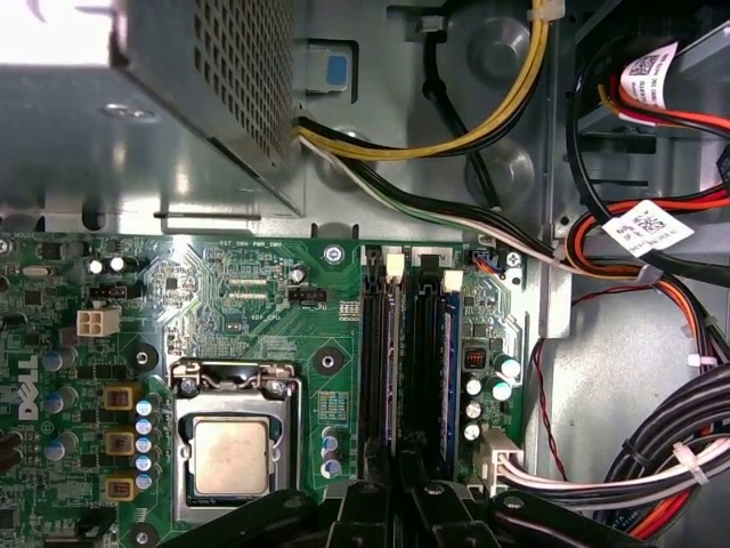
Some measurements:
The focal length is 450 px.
* **the white plug at (497, 448) distance from viewpoint:** 0.166 m
* **the processor socket depth estimate:** 0.180 m
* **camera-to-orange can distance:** not visible
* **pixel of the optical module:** can't see any optical module
* **the long black socket at (376, 365) distance from viewpoint:** 0.167 m
* **the metal power supply box at (172, 104) camera depth:** 0.053 m
